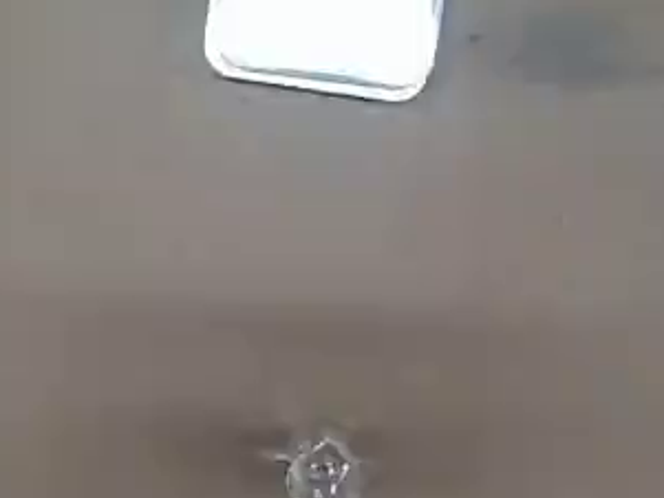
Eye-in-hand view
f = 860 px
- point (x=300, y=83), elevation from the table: 2.0 centimetres
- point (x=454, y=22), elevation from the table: 0.0 centimetres
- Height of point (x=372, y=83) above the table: 2.8 centimetres
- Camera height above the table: 60.3 centimetres
